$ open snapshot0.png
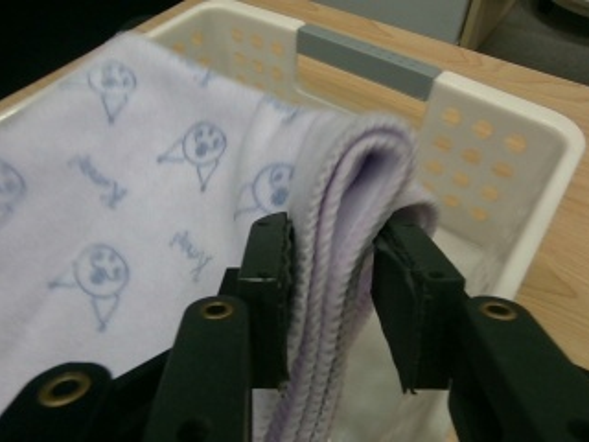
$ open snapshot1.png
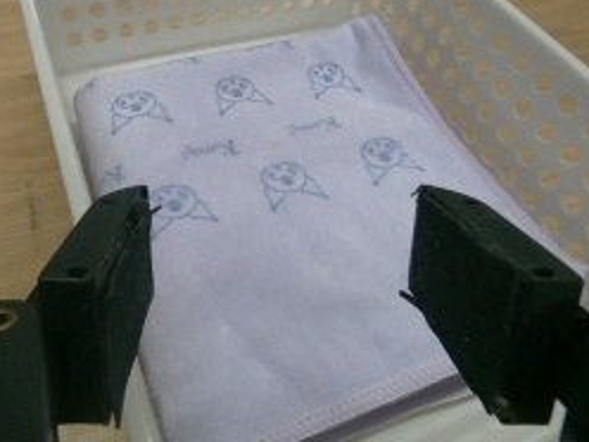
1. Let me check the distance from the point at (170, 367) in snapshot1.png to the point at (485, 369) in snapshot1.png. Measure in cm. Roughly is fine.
12
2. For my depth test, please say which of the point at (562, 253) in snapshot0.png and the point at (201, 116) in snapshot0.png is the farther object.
point at (562, 253) in snapshot0.png
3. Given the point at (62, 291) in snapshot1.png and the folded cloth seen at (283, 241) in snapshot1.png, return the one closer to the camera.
point at (62, 291) in snapshot1.png
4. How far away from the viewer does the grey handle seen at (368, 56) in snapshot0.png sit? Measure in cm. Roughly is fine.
19
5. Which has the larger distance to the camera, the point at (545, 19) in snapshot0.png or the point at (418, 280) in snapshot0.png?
point at (545, 19) in snapshot0.png
